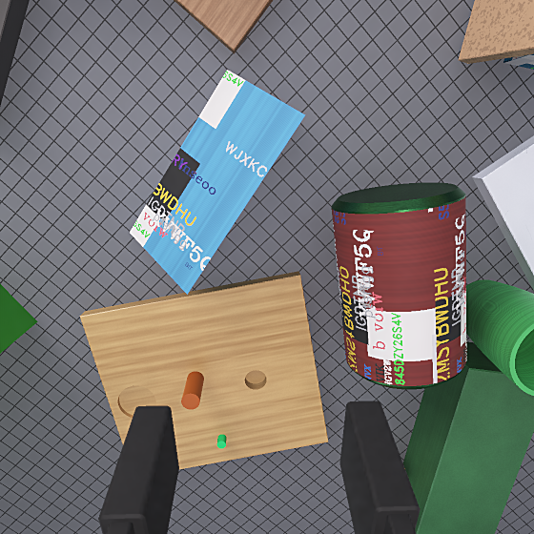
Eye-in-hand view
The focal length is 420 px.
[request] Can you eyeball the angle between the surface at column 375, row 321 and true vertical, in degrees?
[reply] 49
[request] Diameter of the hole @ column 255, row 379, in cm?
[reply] 1.6
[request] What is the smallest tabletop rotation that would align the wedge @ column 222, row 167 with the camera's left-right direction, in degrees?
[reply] 56
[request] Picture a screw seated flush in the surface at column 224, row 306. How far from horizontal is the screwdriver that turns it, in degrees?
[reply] 90
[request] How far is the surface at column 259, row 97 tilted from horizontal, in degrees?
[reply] 40
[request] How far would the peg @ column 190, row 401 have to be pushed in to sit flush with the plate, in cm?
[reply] 2.8
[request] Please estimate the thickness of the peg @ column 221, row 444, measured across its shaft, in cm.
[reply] 0.7
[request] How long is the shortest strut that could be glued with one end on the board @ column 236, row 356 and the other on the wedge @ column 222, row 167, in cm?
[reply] 1.2
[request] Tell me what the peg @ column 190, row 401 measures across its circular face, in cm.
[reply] 1.2
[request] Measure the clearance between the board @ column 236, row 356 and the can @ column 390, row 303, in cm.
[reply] 2.5
